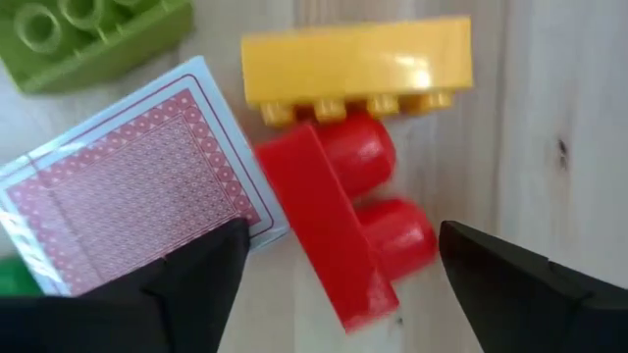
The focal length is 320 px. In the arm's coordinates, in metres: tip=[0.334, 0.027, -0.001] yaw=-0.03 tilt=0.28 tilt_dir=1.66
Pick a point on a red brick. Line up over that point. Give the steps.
Red brick: at (342, 230)
Where the gripper would land: (345, 231)
Offset right in the image ≈ -0.002 m
Offset up in the image ≈ 0.005 m
Image right, in the arm's axes = (cos(yaw), sin(yaw)) = (cos(-0.03), sin(-0.03)) = (1.000, -0.030)
Image up, in the arm's axes = (-sin(yaw), cos(yaw)) = (0.030, 1.000)
Move = offset right * image right + offset up * image up = -0.002 * (1.000, -0.030) + 0.005 * (0.030, 1.000) = (-0.002, 0.005) m
Target = tip + move = (0.334, 0.027) + (-0.002, 0.005) = (0.332, 0.032) m
Length of the move = sqrt((-0.002)^2 + 0.005^2) = 0.005 m
Lined up before the move (within 0.02 m)? 0.005 < 0.02, so yes
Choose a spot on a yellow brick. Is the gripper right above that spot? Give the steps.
Yellow brick: at (358, 60)
Where the gripper would land: (345, 231)
Offset right in the image ≈ 0.000 m
Offset up in the image ≈ 0.051 m
Image right, in the arm's axes = (cos(yaw), sin(yaw)) = (cos(-0.03), sin(-0.03)) = (1.000, -0.030)
Image up, in the arm's axes = (-sin(yaw), cos(yaw)) = (0.030, 1.000)
Move = offset right * image right + offset up * image up = 0.000 * (1.000, -0.030) + 0.051 * (0.030, 1.000) = (0.002, 0.051) m
Target = tip + move = (0.334, 0.027) + (0.002, 0.051) = (0.336, 0.078) m
Length of the move = sqrt(0.002^2 + 0.051^2) = 0.051 m
Lined up (within 0.02 m)? 0.051 >= 0.02, so no
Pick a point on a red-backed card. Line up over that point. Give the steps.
Red-backed card: at (129, 196)
Where the gripper would land: (345, 231)
Offset right in the image ≈ -0.070 m
Offset up in the image ≈ 0.012 m
Image right, in the arm's axes = (cos(yaw), sin(yaw)) = (cos(-0.03), sin(-0.03)) = (1.000, -0.030)
Image up, in the arm's axes = (-sin(yaw), cos(yaw)) = (0.030, 1.000)
Move = offset right * image right + offset up * image up = -0.070 * (1.000, -0.030) + 0.012 * (0.030, 1.000) = (-0.070, 0.014) m
Target = tip + move = (0.334, 0.027) + (-0.070, 0.014) = (0.264, 0.041) m
Length of the move = sqrt((-0.070)^2 + 0.014^2) = 0.071 m
Lined up before the move (within 0.02 m)? 0.071 >= 0.02, so no
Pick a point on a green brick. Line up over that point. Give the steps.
Green brick: at (88, 35)
Where the gripper would land: (345, 231)
Offset right in the image ≈ -0.082 m
Offset up in the image ≈ 0.063 m
Image right, in the arm's axes = (cos(yaw), sin(yaw)) = (cos(-0.03), sin(-0.03)) = (1.000, -0.030)
Image up, in the arm's axes = (-sin(yaw), cos(yaw)) = (0.030, 1.000)
Move = offset right * image right + offset up * image up = -0.082 * (1.000, -0.030) + 0.063 * (0.030, 1.000) = (-0.080, 0.065) m
Target = tip + move = (0.334, 0.027) + (-0.080, 0.065) = (0.254, 0.092) m
Length of the move = sqrt((-0.080)^2 + 0.065^2) = 0.103 m
Lined up before the move (within 0.02 m)? 0.103 >= 0.02, so no
